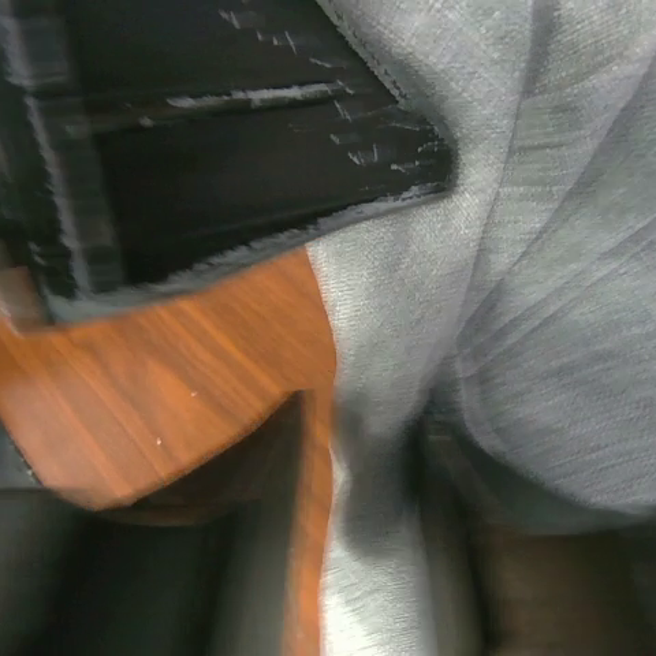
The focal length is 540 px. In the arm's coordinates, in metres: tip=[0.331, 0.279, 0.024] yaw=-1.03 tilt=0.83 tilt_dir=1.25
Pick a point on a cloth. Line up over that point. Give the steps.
Cloth: at (582, 306)
Where the gripper would land: (358, 399)
Error right in the picture: about 0.054 m
Error up in the picture: about 0.032 m
Picture right, in the arm's axes = (cos(yaw), sin(yaw)) = (cos(-1.03), sin(-1.03)) = (0.515, -0.857)
Picture up, in the arm's axes = (-sin(yaw), cos(yaw)) = (0.857, 0.515)
Move = error right * picture right + error up * picture up = 0.054 * (0.515, -0.857) + 0.032 * (0.857, 0.515) = (0.055, -0.030) m
New position = tip + move = (0.331, 0.279) + (0.055, -0.030) = (0.386, 0.249) m
Length of the move = sqrt(0.055^2 + (-0.030)^2) = 0.063 m
Lined up to begin with (within 0.02 m)? 0.063 >= 0.02, so no
